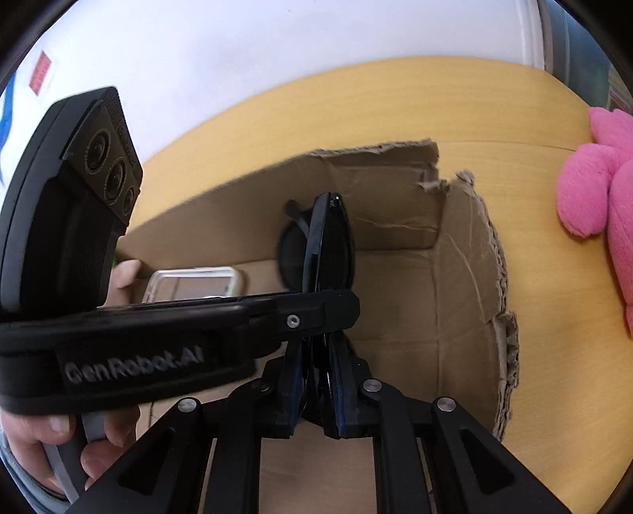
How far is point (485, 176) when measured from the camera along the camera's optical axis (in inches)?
6.02

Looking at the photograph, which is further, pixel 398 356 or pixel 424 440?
pixel 398 356

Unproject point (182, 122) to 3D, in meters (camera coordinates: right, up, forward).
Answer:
(-0.385, 0.438, 0.520)

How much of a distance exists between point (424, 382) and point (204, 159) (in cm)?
42.7

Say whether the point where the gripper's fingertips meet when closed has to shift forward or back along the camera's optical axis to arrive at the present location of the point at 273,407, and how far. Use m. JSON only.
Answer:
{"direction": "back", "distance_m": 0.059}

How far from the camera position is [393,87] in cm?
26.2

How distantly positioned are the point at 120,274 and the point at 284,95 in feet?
1.348

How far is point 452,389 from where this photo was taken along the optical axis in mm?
97

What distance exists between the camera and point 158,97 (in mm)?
423

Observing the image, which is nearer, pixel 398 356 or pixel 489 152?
pixel 398 356

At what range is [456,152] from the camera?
0.173 meters

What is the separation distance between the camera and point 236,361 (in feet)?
0.227

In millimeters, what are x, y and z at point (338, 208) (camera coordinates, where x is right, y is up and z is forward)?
(10, 31, 110)

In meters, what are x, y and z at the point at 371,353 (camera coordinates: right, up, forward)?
(0.031, -0.044, 0.131)

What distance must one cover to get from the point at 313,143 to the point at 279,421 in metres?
0.267

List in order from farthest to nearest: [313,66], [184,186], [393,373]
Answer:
[313,66]
[184,186]
[393,373]

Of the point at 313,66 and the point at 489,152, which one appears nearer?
the point at 489,152

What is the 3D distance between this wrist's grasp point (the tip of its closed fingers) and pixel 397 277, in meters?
0.062

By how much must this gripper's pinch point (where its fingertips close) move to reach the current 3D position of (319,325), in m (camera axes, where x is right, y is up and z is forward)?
(0.000, 0.018, -0.039)

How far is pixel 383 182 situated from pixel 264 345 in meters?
0.092

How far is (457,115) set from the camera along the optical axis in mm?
194

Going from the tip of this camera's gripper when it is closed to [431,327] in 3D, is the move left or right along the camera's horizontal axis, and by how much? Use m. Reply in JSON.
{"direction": "right", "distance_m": 0.063}

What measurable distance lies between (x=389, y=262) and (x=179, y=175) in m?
0.405

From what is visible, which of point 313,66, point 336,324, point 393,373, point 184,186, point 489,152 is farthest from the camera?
point 313,66

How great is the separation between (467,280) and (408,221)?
52mm

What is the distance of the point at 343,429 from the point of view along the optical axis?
0.063m

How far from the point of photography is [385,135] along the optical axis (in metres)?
0.213
